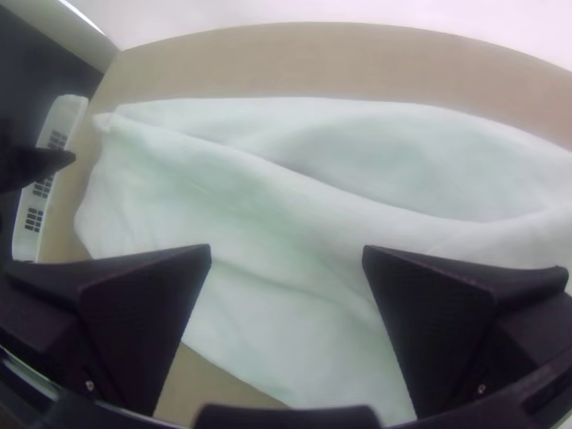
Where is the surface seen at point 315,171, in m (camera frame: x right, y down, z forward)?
(0.019, -0.026, 0.168)

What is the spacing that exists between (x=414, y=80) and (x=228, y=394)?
0.970 ft

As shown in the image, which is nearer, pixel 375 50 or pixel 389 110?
pixel 389 110

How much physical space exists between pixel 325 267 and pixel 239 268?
6.6cm

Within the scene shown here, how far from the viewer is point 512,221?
0.108m

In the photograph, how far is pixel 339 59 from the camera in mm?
206

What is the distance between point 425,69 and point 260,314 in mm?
227

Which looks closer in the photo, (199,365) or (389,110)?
(389,110)

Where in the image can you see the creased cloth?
(264, 199)

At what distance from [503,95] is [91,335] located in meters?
0.258

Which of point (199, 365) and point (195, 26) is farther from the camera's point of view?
point (195, 26)

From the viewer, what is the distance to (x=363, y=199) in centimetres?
15.8

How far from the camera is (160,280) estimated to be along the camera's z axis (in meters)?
0.074

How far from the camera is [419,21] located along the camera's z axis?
244 millimetres

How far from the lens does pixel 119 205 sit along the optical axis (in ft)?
0.928

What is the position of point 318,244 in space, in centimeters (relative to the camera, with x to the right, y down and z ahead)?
(2.1, 2.0, 17.7)

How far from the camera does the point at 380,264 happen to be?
100mm

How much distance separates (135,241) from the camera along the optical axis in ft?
0.853
